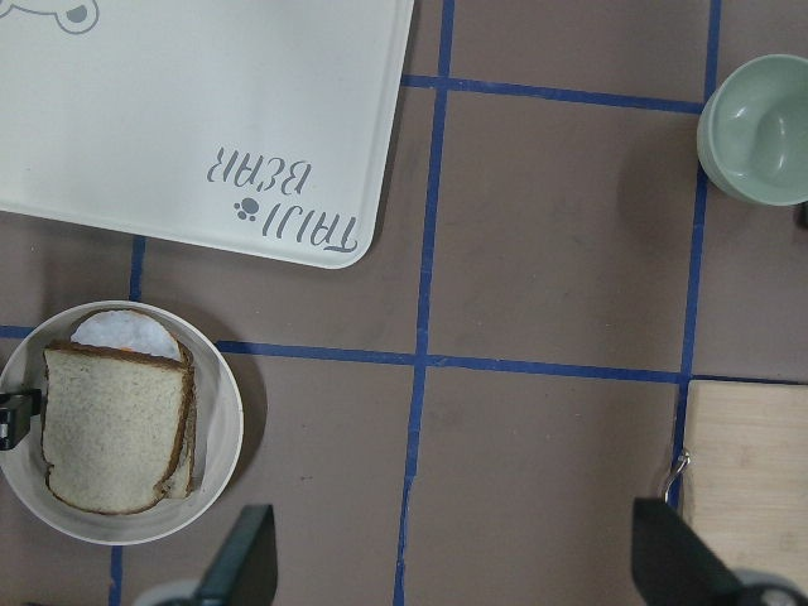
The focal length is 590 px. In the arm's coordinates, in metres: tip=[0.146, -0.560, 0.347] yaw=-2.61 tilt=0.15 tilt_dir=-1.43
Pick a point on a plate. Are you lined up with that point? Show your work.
Plate: pixel (220, 415)
Where the gripper would land: (399, 382)
Offset right in the picture ~ -0.153 m
Offset up in the picture ~ -0.025 m
Picture right, in the arm's axes = (cos(yaw), sin(yaw)) = (cos(-2.61), sin(-2.61)) = (-0.862, -0.507)
Picture up, in the arm's axes = (-sin(yaw), cos(yaw)) = (0.507, -0.862)
Move = offset right * picture right + offset up * picture up = -0.153 * (-0.862, -0.507) + (-0.025) * (0.507, -0.862) = (0.119, 0.099) m
Goal = tip + move = (0.146, -0.560) + (0.119, 0.099) = (0.265, -0.461) m
Distance to move = sqrt(0.119**2 + 0.099**2) = 0.155 m
Lined up (within 0.02 m)? 0.155 >= 0.02, so no
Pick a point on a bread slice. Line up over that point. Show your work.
Bread slice: pixel (119, 404)
Where the gripper would land: (399, 382)
Offset right in the picture ~ -0.221 m
Offset up in the picture ~ -0.008 m
Picture right, in the arm's axes = (cos(yaw), sin(yaw)) = (cos(-2.61), sin(-2.61)) = (-0.862, -0.507)
Picture up, in the arm's axes = (-sin(yaw), cos(yaw)) = (0.507, -0.862)
Move = offset right * picture right + offset up * picture up = -0.221 * (-0.862, -0.507) + (-0.008) * (0.507, -0.862) = (0.186, 0.119) m
Goal = tip + move = (0.146, -0.560) + (0.186, 0.119) = (0.332, -0.441) m
Distance to move = sqrt(0.186**2 + 0.119**2) = 0.221 m
Lined up already (within 0.02 m)? 0.221 >= 0.02, so no
